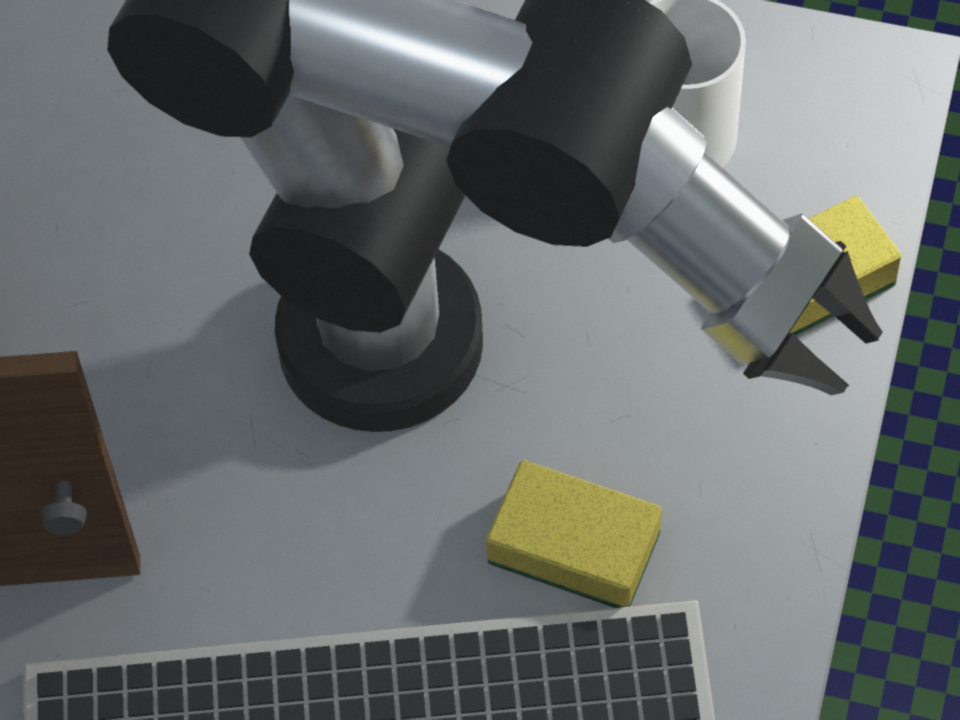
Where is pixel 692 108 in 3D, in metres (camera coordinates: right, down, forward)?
(0.144, -0.171, 1.862)

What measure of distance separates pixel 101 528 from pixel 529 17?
432 mm

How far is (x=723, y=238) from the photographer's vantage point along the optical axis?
1587mm

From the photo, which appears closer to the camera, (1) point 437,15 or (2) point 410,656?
(1) point 437,15

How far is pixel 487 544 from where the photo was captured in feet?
5.805

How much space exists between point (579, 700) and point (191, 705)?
0.245 meters

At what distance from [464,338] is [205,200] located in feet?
0.765

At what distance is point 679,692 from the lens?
1.730m

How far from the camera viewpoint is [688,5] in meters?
1.889

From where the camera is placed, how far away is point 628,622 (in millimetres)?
1756

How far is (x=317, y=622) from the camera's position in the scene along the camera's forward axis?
69.98 inches

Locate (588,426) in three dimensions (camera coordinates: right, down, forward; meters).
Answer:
(0.073, 0.045, 1.844)

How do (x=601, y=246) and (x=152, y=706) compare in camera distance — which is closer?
(x=152, y=706)

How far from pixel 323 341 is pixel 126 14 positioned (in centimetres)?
35.7

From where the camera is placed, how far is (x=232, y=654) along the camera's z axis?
5.750 feet

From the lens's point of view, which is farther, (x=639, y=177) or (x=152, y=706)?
(x=152, y=706)

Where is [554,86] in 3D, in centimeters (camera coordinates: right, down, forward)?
(4.2, -15.3, 154.0)

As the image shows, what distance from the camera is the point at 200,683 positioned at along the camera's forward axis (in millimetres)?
1743

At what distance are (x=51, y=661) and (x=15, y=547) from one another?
0.080m

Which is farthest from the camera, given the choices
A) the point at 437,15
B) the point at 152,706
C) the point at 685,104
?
the point at 685,104

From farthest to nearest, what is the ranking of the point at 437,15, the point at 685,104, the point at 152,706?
the point at 685,104, the point at 152,706, the point at 437,15

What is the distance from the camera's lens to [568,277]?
6.244 feet

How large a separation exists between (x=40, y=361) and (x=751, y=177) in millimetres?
594
